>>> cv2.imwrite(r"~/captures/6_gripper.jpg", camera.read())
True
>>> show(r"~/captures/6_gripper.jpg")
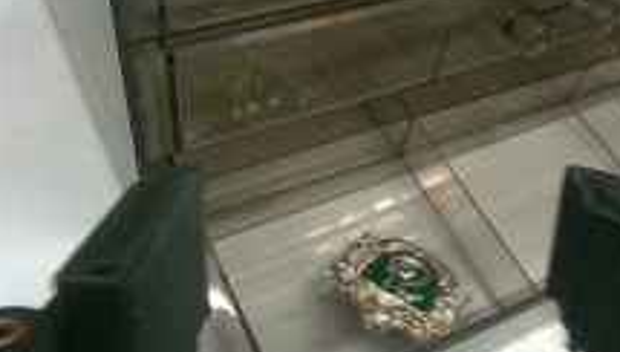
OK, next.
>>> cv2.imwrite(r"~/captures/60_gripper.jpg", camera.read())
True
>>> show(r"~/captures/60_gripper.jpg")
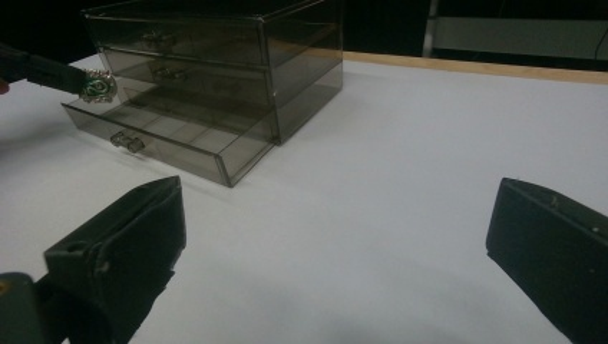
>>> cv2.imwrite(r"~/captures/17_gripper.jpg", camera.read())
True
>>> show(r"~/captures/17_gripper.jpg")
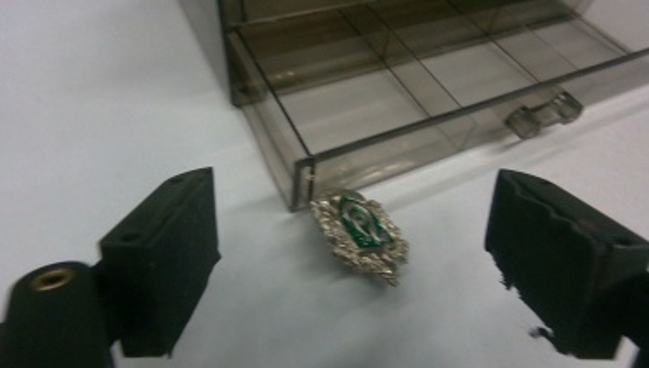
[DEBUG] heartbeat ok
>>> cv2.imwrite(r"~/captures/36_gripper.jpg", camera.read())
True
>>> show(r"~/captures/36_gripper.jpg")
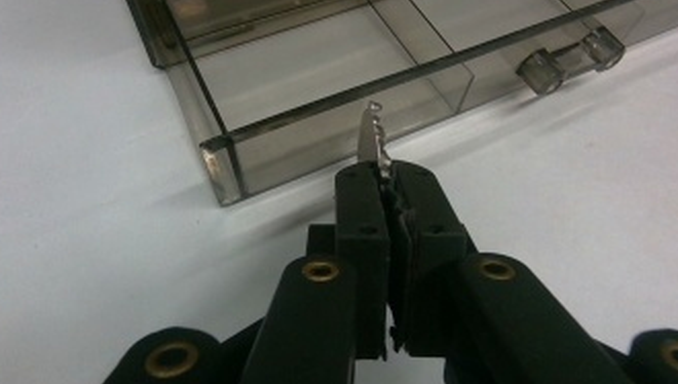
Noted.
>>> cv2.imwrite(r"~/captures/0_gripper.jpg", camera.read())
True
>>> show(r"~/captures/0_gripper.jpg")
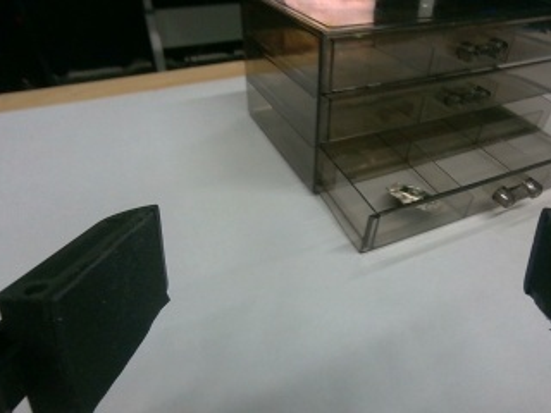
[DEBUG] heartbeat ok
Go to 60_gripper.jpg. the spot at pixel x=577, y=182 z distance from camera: 8.4 inches
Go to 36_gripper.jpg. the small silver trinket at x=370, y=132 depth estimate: 4.3 inches
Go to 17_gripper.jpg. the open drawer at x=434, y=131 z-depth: 5.5 inches
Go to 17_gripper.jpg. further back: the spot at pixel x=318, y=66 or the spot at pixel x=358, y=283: the spot at pixel x=318, y=66
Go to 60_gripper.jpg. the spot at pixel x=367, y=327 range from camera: 5.8 inches
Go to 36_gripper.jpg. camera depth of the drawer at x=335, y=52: 6.2 inches
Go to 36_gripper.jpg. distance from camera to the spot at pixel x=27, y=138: 5.3 inches
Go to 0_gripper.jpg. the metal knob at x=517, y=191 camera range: 9.0 inches
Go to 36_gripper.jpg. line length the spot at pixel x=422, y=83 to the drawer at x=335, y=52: 2.0 inches
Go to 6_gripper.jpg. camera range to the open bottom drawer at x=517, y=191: 7.8 inches
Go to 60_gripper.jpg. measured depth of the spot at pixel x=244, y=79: 10.0 inches
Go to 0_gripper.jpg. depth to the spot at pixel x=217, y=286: 7.9 inches
